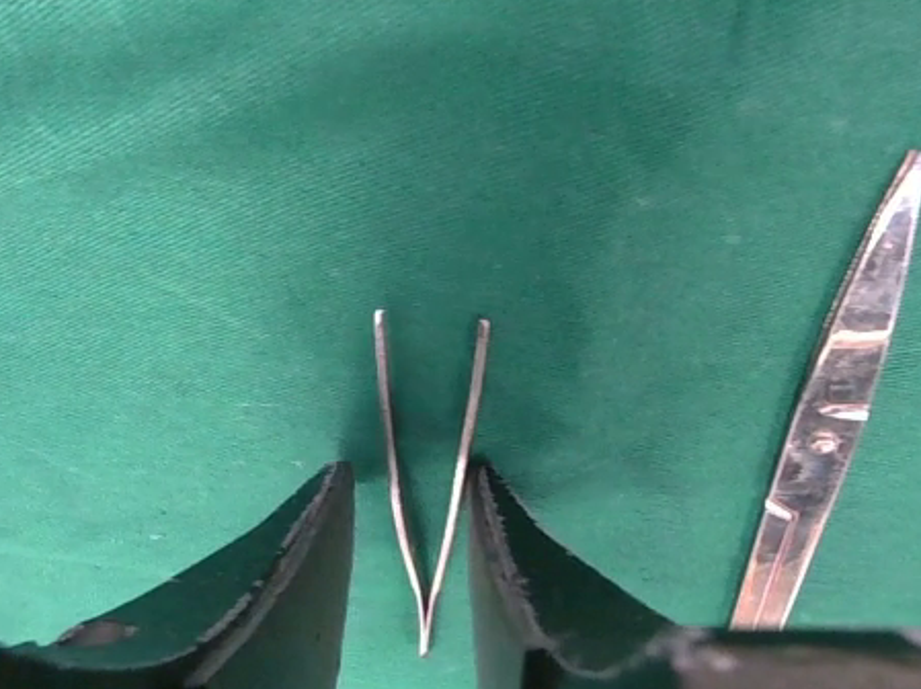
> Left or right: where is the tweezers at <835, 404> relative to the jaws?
Right for the tweezers at <835, 404>.
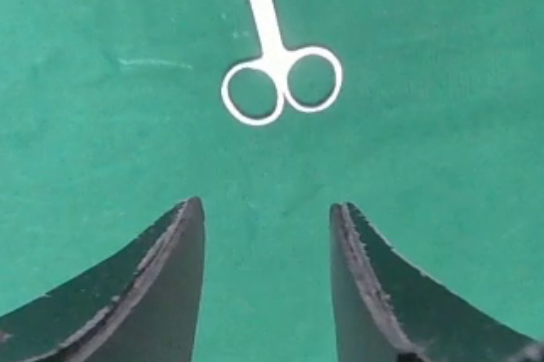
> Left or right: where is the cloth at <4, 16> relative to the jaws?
Left for the cloth at <4, 16>.
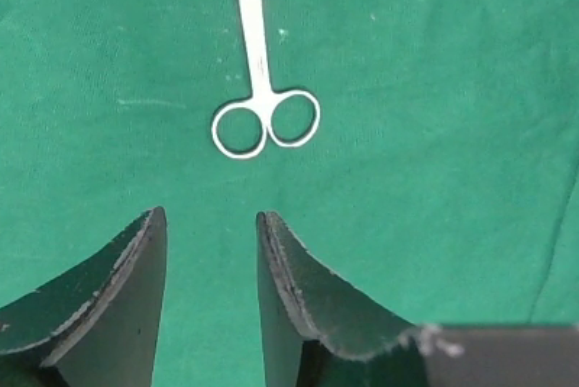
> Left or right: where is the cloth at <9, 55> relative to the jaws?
Left for the cloth at <9, 55>.
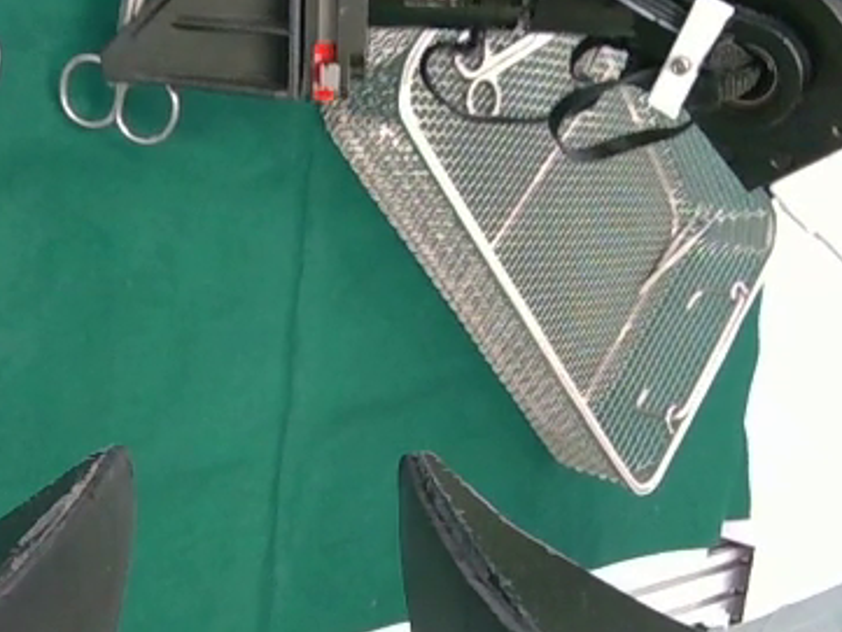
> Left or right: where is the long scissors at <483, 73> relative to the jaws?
Right for the long scissors at <483, 73>.
